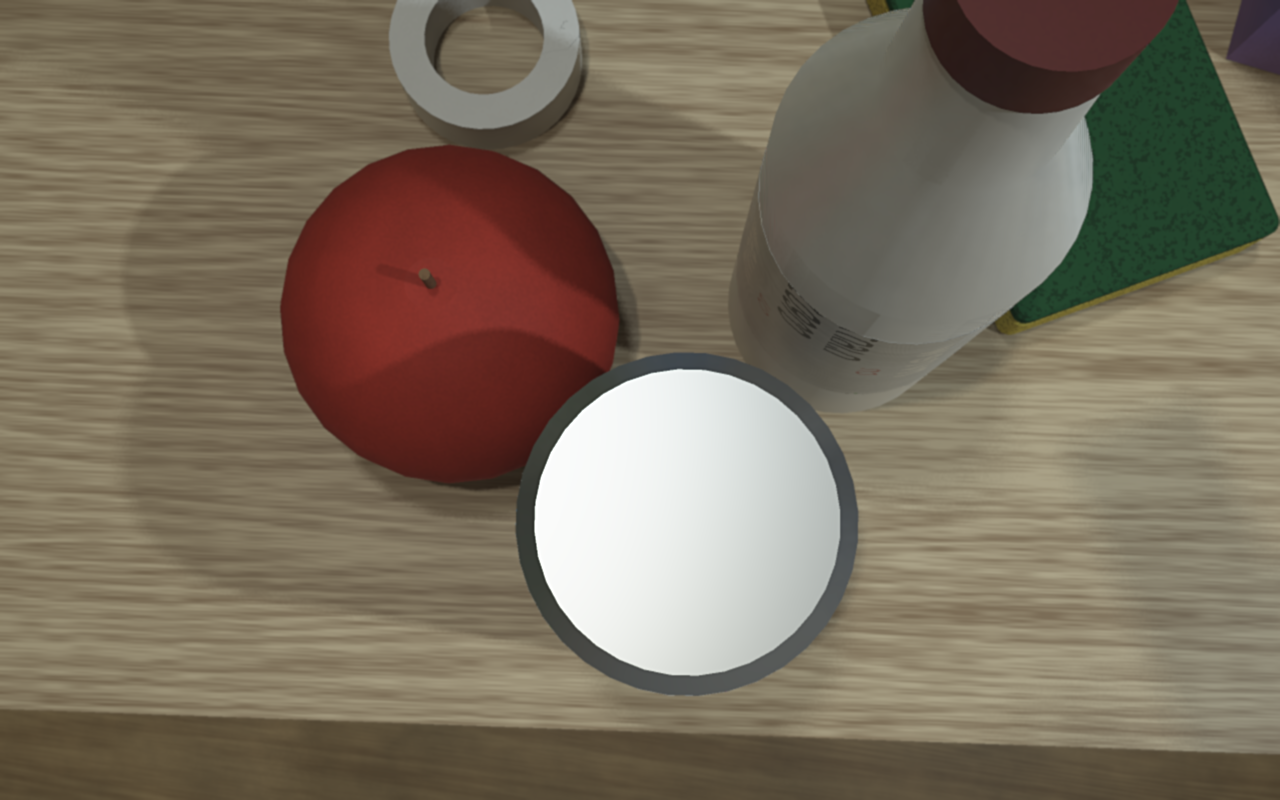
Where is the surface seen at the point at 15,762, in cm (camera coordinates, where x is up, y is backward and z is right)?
(-26.8, -114.7, -46.2)

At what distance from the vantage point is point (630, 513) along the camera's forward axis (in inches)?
11.59

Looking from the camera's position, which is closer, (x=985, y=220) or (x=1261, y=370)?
(x=985, y=220)

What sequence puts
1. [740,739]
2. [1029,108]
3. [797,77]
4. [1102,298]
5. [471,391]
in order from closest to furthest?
[1029,108], [797,77], [471,391], [1102,298], [740,739]

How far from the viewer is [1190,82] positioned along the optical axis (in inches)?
15.99

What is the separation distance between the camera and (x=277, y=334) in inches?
16.65

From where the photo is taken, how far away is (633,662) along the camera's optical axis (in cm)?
29.1

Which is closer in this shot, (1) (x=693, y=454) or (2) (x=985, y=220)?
(2) (x=985, y=220)

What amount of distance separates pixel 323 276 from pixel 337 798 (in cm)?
86.6

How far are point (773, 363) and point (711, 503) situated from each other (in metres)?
0.10

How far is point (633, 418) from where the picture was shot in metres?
0.30

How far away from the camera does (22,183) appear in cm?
42.8

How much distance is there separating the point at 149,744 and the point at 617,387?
0.96 meters

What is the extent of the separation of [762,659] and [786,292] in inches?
2.94

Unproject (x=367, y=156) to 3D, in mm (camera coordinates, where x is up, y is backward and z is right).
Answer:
(67, -429, -75)

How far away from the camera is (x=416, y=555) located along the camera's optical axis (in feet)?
1.36

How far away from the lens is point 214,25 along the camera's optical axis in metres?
0.43

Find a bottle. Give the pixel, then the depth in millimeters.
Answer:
(922,186), 248 millimeters

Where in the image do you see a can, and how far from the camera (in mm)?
(686, 524), 294 mm
